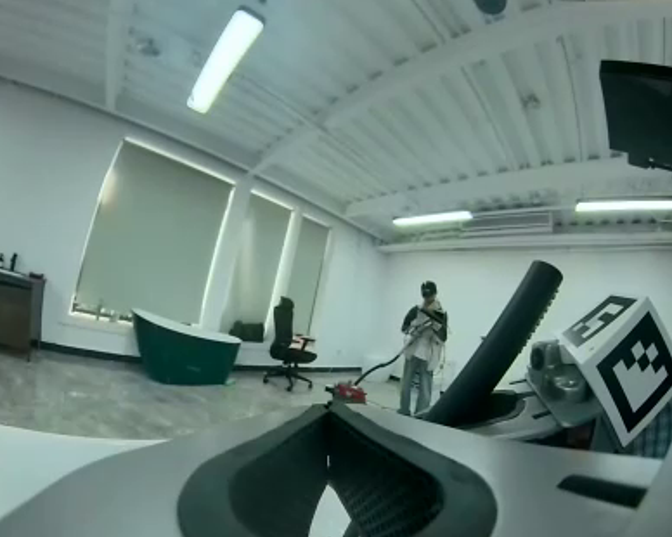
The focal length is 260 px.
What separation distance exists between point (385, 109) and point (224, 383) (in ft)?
11.793

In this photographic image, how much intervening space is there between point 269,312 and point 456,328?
129.49 inches

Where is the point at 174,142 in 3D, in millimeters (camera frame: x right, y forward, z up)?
(-2271, 3126, 1801)

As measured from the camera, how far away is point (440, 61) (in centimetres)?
154.4

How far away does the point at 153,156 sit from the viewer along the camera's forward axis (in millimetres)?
2972

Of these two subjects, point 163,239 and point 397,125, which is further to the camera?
point 163,239

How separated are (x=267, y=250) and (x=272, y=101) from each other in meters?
2.277

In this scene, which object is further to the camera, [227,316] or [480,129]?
[227,316]

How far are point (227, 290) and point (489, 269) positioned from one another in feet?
14.229

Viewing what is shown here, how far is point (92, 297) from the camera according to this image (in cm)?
247.9

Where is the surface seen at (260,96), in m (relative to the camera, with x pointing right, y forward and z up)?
(-0.762, 2.379, 1.802)

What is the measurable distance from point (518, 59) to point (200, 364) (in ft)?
13.507

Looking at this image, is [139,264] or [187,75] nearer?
[187,75]

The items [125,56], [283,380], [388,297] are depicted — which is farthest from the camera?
[388,297]

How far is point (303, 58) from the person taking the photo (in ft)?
6.139

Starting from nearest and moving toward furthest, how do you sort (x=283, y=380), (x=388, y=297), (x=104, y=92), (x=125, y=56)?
(x=125, y=56), (x=104, y=92), (x=283, y=380), (x=388, y=297)

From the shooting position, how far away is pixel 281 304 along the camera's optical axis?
378.6 centimetres

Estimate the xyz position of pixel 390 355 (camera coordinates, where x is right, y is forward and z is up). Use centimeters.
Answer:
(109.2, 501.7, -173.2)

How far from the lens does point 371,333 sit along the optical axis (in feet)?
18.133

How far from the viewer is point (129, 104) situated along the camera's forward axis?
2383 millimetres

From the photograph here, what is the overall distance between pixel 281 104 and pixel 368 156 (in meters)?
1.292

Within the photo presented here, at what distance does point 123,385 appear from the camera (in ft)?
6.689

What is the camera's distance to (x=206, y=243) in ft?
11.526
